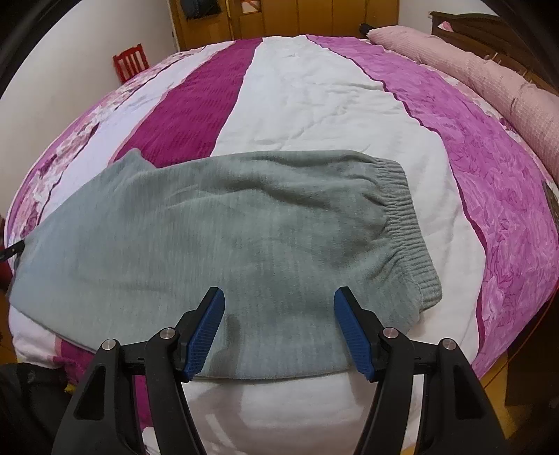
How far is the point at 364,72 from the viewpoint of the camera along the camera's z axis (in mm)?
371

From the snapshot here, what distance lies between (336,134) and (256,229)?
15.3 centimetres

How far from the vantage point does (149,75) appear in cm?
59.9

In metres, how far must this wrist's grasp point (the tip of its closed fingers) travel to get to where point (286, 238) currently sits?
0.04

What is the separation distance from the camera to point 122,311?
13.3 centimetres

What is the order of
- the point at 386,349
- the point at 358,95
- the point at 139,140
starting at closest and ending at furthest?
the point at 386,349 → the point at 139,140 → the point at 358,95

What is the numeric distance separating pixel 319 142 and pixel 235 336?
0.656 ft

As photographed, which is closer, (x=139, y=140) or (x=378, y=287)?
(x=378, y=287)

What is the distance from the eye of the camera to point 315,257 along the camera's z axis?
13.9cm

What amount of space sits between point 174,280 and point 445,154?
30.7 cm

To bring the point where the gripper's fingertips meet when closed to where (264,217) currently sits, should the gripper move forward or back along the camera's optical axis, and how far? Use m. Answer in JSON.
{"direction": "forward", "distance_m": 0.027}

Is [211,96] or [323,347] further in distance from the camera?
[211,96]

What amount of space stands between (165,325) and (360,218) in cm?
15.5

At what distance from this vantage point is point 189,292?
0.456 ft

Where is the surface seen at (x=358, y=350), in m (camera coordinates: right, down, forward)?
(0.032, 0.047, 0.075)

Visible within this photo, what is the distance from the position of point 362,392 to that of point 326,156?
16.8 cm

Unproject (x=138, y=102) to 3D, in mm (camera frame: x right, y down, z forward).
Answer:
(-349, -329, 374)

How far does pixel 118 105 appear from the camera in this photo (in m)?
0.42

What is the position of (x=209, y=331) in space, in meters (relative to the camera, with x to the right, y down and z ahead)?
(-0.032, 0.045, 0.088)

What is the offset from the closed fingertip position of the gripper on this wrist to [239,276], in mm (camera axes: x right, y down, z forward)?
(-28, -8, 12)

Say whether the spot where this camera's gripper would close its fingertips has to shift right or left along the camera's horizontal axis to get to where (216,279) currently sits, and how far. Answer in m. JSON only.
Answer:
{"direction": "left", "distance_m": 0.045}

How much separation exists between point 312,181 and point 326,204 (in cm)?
2.1

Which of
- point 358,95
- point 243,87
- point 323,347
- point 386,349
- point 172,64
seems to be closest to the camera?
point 386,349

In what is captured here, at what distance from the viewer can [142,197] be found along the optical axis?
18.1 centimetres

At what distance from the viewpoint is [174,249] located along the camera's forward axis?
0.16 meters

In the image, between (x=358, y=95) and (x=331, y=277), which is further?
(x=358, y=95)

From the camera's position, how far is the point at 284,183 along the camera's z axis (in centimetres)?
16.0
